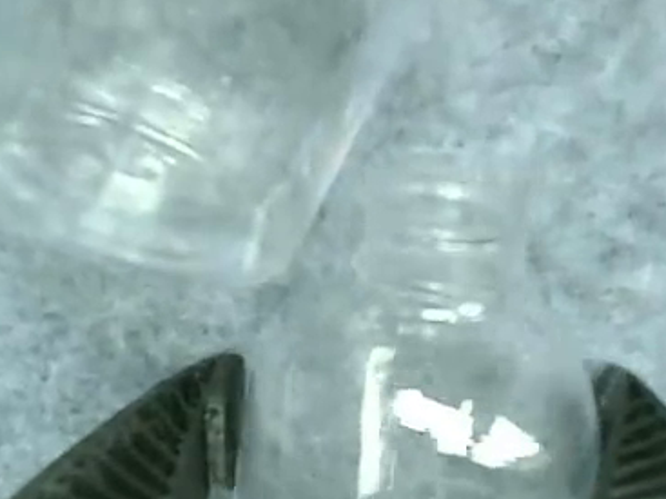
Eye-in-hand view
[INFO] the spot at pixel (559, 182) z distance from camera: 11 centimetres
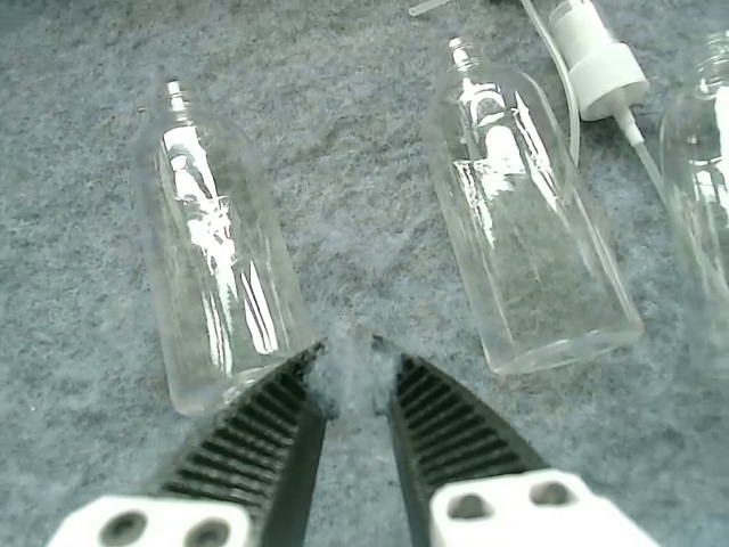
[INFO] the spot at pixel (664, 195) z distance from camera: 18 centimetres
